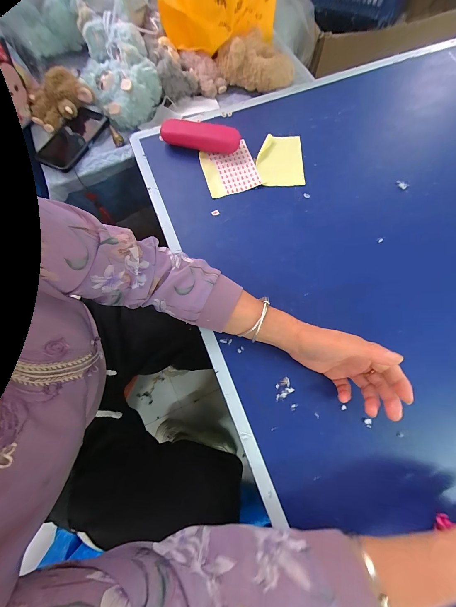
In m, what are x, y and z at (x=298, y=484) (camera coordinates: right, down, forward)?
(0.092, 0.236, 0.323)

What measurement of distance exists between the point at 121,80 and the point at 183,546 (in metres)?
0.738

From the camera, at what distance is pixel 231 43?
48.7cm

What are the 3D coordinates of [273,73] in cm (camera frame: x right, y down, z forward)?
(9.5, -47.9, 51.4)

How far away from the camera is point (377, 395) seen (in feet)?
1.029

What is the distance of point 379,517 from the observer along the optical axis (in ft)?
1.030

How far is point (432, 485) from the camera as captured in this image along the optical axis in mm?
332

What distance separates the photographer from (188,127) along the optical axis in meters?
0.457

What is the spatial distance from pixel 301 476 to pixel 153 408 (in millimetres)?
650

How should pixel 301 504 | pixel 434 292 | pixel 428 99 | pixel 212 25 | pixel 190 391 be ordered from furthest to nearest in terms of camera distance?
pixel 190 391 > pixel 428 99 > pixel 212 25 > pixel 434 292 > pixel 301 504

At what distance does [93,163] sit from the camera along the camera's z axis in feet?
1.656

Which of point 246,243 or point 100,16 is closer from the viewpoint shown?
point 246,243

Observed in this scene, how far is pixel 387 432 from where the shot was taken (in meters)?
0.342

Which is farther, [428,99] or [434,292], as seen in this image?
[428,99]

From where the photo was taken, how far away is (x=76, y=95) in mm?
510

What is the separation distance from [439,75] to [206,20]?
52.2cm

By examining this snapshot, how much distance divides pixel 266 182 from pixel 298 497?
1.641ft

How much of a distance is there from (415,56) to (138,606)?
102.2cm

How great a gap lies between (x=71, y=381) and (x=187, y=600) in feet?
0.779

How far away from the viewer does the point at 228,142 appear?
0.452 m

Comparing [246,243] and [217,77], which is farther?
[217,77]

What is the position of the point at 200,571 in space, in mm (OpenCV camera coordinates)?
(-26, 253, 234)

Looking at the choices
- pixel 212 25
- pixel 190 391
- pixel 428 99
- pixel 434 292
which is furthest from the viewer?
pixel 190 391
